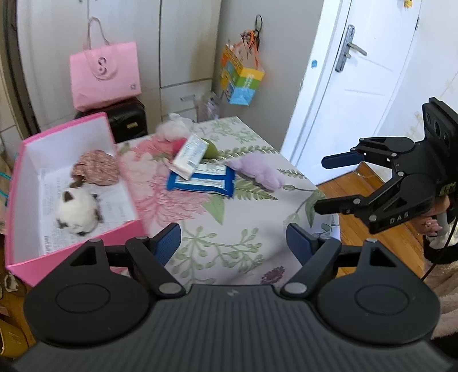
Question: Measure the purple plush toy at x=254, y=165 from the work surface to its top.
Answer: 1.6 inches.

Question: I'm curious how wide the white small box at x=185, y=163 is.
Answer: 1.8 inches.

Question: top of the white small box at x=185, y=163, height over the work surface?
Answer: 2.4 inches.

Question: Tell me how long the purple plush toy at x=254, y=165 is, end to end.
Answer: 4.0 inches.

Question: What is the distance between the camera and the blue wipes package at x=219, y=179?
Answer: 16.1 inches.

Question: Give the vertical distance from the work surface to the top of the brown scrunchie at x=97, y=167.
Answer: 2.1 inches.

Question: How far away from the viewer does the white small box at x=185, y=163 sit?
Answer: 15.1 inches.

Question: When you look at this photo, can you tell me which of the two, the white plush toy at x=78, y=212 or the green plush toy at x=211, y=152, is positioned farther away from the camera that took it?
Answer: The green plush toy.

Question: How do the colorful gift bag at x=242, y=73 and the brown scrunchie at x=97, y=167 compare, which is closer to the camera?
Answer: The brown scrunchie.

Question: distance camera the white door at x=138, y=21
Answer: 28.6 inches.

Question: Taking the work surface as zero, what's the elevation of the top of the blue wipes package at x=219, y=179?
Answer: 0.9 inches.

